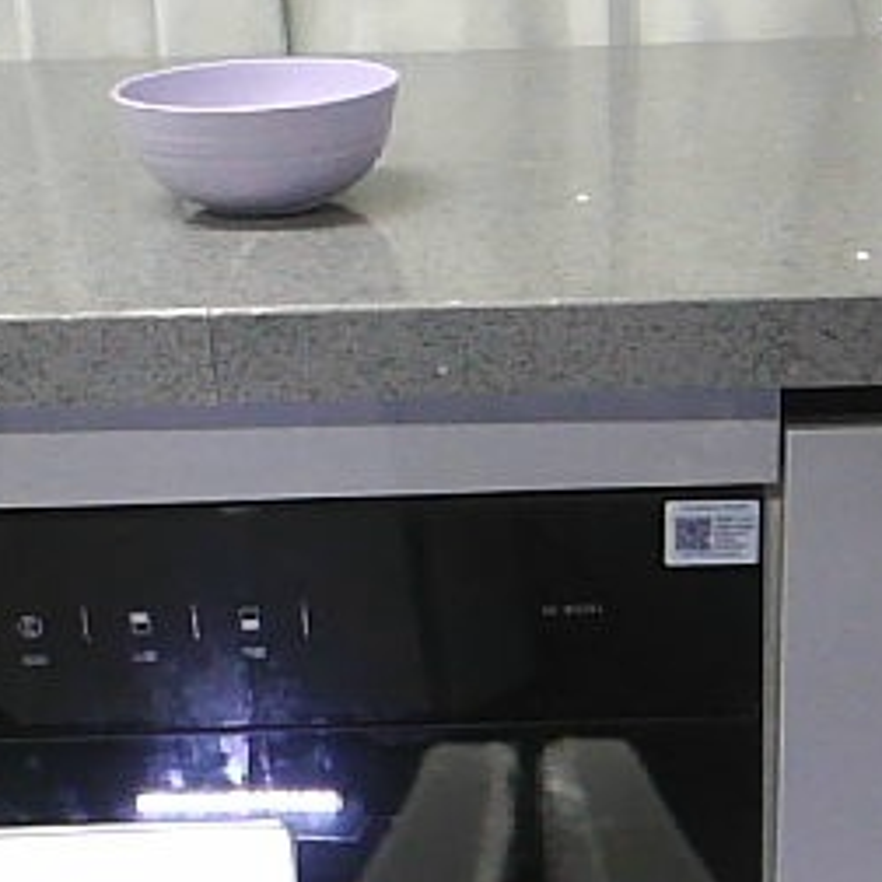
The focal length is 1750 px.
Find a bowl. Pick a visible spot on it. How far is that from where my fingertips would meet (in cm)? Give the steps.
Where the fingertips would meet: pixel (534, 880), depth ≈ 12.0 cm
Bowl: pixel (260, 134), depth ≈ 76.3 cm
Forward = object depth - fingertip depth = 76.3 - 12.0 = 64.3 cm
Right of the fingertips ≈ -11.9 cm
Down from the fingertips ≈ -16.5 cm
Distance = √(forward² + right² + down²) = √(64.3² + (-11.9)² + (-16.5)²) = 67.4 cm
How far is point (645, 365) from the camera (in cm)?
68.5
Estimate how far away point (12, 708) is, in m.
0.765
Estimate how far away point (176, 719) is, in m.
0.768
